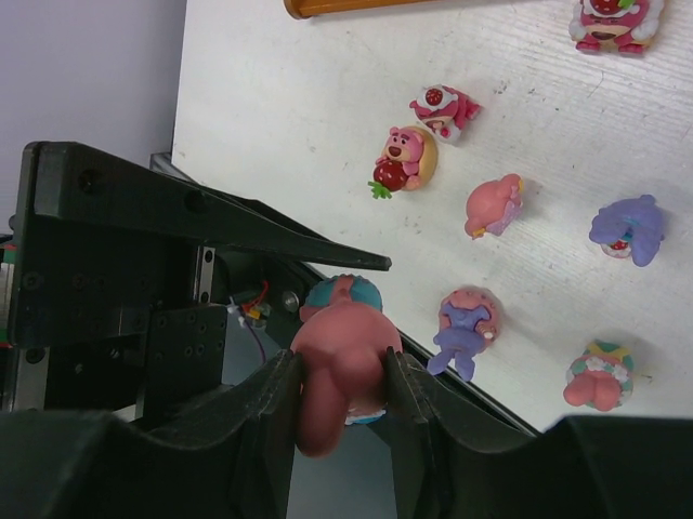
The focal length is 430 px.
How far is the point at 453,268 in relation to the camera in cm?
42.5

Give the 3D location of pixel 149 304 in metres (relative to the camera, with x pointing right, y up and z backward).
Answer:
(-0.071, -0.017, -0.154)

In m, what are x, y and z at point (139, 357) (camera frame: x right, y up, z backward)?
(-0.076, -0.037, -0.156)

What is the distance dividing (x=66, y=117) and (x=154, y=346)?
59.0 cm

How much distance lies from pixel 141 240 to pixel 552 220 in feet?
1.064

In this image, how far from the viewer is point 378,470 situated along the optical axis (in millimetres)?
571

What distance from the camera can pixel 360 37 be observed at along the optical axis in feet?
1.388

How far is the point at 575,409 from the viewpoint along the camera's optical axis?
0.384m

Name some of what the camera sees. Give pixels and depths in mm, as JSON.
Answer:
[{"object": "pink figurine", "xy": [334, 344], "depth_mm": 145}]

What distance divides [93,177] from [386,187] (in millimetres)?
295

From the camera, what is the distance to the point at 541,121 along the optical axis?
34.1 centimetres

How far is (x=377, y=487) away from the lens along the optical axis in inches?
22.17

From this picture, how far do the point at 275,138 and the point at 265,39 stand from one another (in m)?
0.115

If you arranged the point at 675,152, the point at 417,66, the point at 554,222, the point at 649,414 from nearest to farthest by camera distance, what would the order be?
1. the point at 649,414
2. the point at 675,152
3. the point at 554,222
4. the point at 417,66

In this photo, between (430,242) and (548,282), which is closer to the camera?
(548,282)

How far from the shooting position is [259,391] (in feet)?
0.356

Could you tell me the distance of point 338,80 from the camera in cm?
45.2

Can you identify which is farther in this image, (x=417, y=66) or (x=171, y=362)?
(x=417, y=66)
